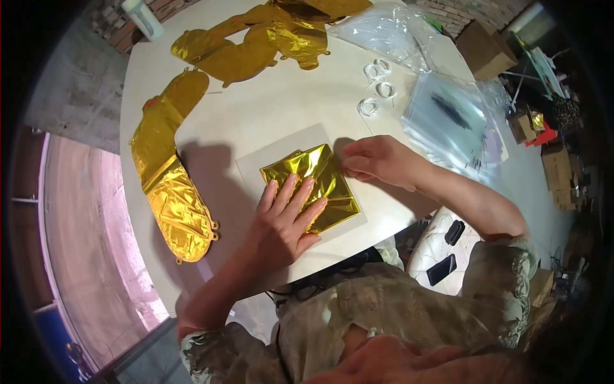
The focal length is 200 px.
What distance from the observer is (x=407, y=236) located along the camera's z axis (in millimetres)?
1064

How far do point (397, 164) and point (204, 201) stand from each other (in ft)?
1.058

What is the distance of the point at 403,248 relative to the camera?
3.397ft

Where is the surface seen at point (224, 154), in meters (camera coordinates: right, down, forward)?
(-0.164, -0.091, 0.329)

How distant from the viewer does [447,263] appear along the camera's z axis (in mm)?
936

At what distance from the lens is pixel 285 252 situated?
29.4cm

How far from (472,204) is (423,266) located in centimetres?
58.2

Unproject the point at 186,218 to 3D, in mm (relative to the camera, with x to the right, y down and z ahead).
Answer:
(-239, 28, 316)

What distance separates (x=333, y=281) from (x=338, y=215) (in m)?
0.138

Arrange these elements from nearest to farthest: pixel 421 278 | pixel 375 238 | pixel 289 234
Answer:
pixel 289 234 → pixel 375 238 → pixel 421 278

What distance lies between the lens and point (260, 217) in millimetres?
305

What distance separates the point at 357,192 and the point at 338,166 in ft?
0.179

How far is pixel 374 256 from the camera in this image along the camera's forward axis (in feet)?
1.576

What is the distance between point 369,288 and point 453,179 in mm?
207

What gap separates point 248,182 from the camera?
0.329m

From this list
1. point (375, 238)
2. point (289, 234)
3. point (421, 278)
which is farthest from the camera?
point (421, 278)

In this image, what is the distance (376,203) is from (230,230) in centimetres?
25.9

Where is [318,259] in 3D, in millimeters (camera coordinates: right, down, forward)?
(9, 95, 327)

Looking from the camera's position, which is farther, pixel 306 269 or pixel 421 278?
pixel 421 278

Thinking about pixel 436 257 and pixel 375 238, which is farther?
pixel 436 257

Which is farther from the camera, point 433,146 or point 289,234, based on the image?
point 433,146

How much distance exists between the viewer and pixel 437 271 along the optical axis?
92.5 cm

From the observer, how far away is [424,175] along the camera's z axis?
21.8cm
